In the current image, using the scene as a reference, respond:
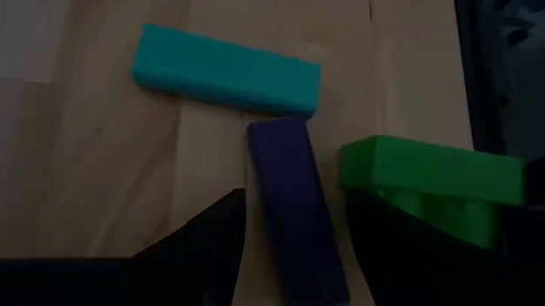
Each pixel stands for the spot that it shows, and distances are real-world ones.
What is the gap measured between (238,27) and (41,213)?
114 millimetres

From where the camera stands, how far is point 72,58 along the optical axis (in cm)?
11.8

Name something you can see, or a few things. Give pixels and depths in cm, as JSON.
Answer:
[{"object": "cyan block", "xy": [228, 70], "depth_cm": 11.5}, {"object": "green block", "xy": [427, 177], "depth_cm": 10.2}, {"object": "dark purple block", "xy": [292, 216], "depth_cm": 10.8}]

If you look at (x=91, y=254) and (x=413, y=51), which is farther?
(x=413, y=51)

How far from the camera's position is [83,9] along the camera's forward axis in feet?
0.407

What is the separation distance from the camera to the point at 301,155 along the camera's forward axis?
0.374 ft

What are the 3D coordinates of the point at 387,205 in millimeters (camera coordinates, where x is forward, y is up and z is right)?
(88, -17, 36)

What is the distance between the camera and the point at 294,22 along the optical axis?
0.470 ft

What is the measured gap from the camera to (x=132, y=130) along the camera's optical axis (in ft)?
0.382

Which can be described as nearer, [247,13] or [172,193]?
[172,193]

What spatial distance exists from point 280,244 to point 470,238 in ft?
0.246

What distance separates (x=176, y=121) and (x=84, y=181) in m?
0.042

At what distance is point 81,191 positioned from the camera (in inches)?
4.25

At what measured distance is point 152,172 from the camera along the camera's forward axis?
4.50 inches

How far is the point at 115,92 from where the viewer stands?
119 mm

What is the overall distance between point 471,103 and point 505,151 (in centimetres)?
3.1

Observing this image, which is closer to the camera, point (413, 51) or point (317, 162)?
point (317, 162)

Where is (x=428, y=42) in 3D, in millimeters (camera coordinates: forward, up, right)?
(157, 62, 88)
